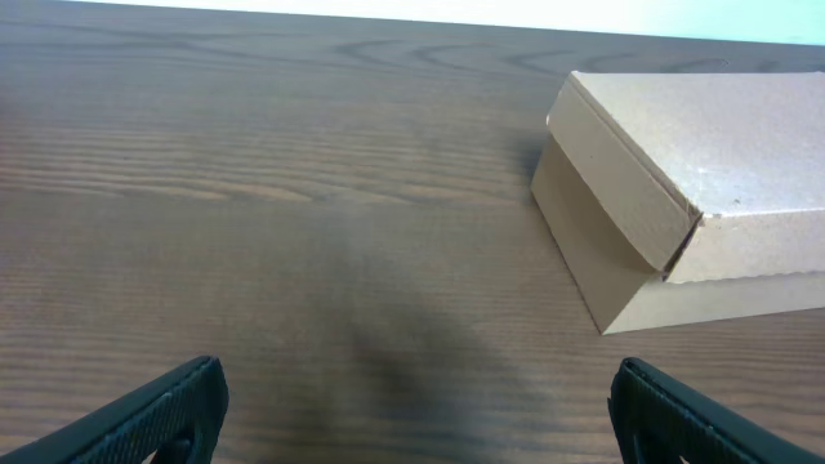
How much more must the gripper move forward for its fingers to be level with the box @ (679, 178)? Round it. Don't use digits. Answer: five inches
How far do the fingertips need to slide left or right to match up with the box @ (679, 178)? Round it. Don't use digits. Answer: right by five inches
